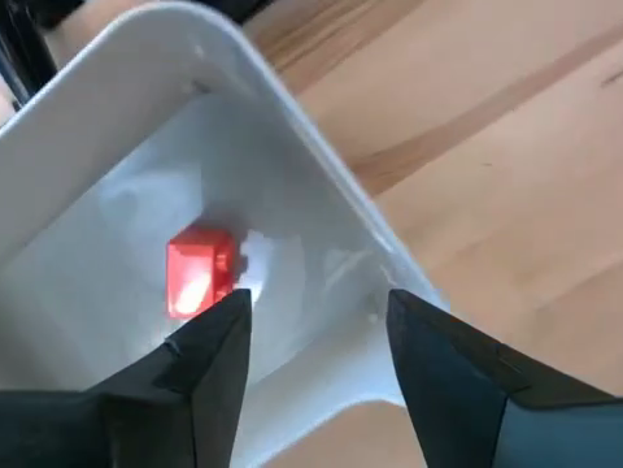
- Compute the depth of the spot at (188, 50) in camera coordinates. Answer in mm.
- Roughly 135 millimeters.
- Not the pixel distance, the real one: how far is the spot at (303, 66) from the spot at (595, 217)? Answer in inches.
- That's roughly 5.9 inches.
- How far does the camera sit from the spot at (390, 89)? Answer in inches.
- Around 7.4 inches.
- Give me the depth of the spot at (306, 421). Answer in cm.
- It's about 15.4 centimeters away.
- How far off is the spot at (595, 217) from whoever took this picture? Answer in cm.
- Roughly 20.0 centimeters.
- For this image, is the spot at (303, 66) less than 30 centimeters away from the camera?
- yes
